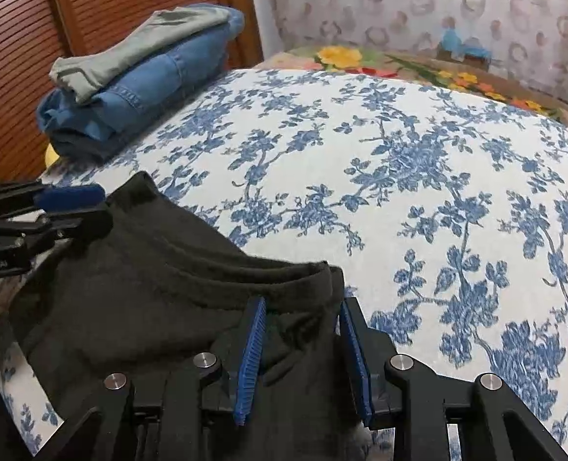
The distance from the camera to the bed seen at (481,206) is 171 mm.
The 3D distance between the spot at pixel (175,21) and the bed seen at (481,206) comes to 431 mm.
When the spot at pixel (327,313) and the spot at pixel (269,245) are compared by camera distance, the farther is the spot at pixel (269,245).
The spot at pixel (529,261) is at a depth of 137 mm.
